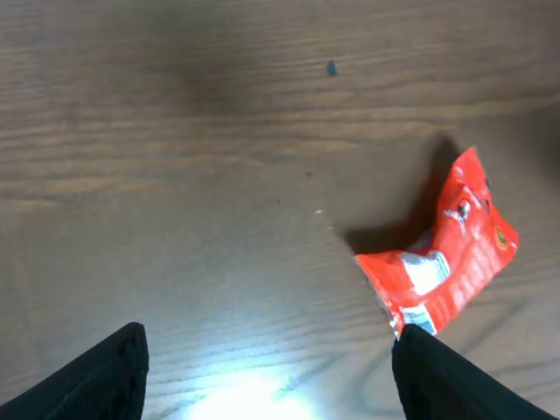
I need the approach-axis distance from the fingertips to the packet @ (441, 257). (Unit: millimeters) ~187 mm
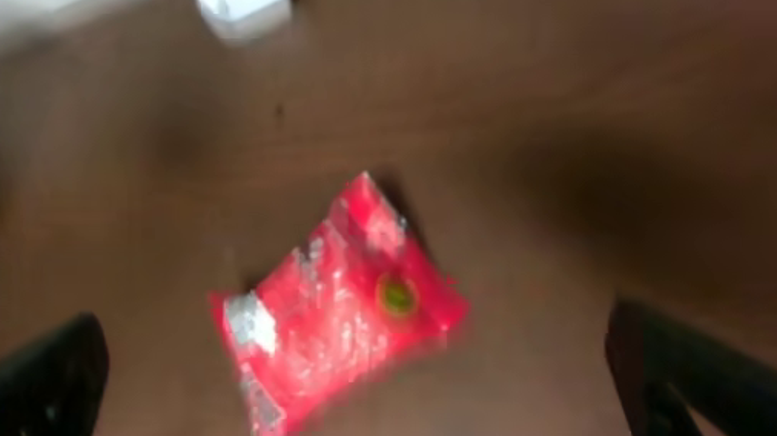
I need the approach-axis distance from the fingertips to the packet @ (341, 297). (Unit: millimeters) ~173 mm
